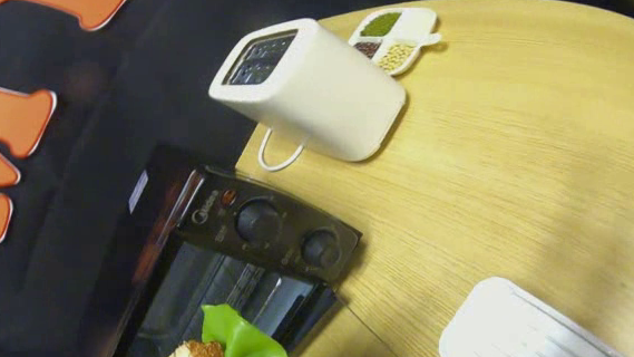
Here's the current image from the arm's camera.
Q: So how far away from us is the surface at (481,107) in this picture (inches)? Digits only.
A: 13.5
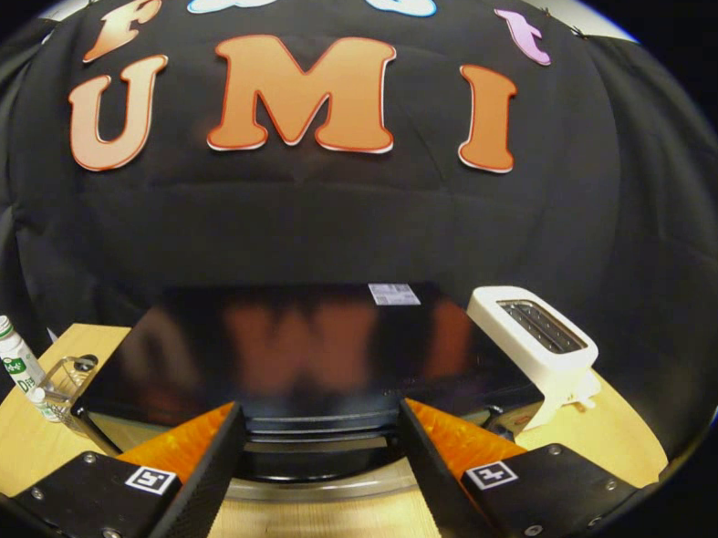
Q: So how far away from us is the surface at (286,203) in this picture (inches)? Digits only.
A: 21.1
